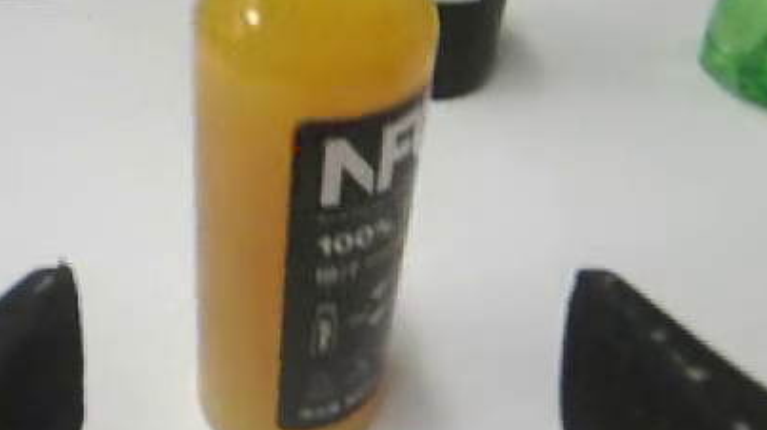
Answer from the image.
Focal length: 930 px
The fingertips would come level with the NFC orange juice at pixel column 314, row 175 after a forward move of 8.1 cm.
